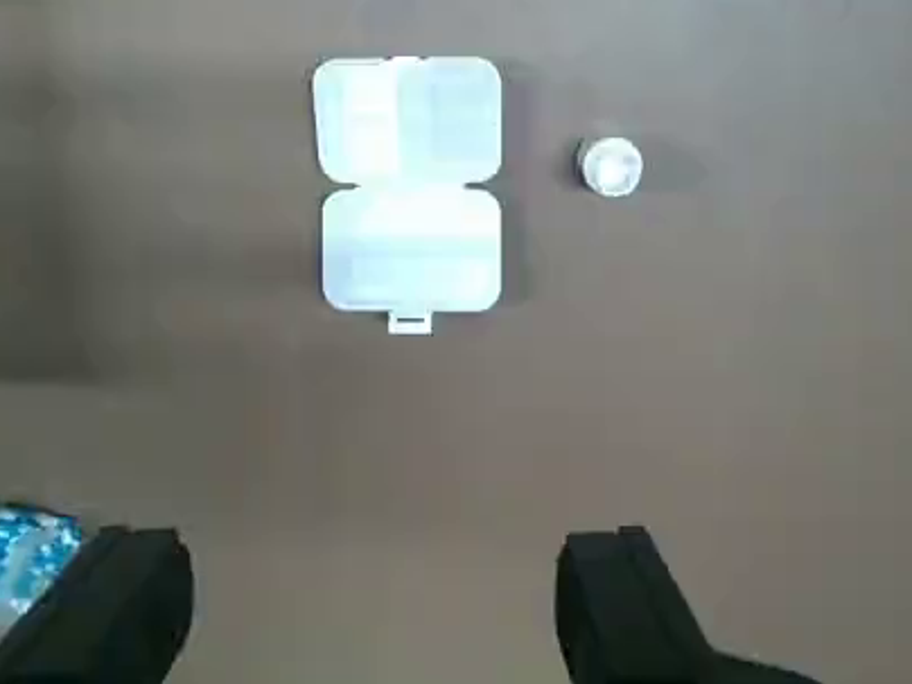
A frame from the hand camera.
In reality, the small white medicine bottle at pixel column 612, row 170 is 3.8 centimetres wide.
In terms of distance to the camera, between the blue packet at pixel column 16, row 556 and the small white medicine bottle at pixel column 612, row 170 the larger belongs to the blue packet.
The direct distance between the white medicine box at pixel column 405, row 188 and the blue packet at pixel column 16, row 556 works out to 37.9 centimetres.
